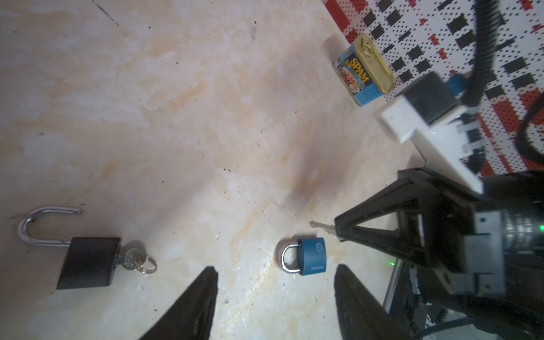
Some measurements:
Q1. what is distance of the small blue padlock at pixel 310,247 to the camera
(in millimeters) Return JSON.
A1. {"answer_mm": 225}

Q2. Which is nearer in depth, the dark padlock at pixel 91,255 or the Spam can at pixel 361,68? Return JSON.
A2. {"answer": "dark padlock"}

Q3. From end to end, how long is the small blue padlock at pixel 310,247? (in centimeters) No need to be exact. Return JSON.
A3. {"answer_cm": 6}

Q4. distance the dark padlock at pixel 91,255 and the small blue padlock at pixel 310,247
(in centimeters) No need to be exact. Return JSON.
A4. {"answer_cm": 20}

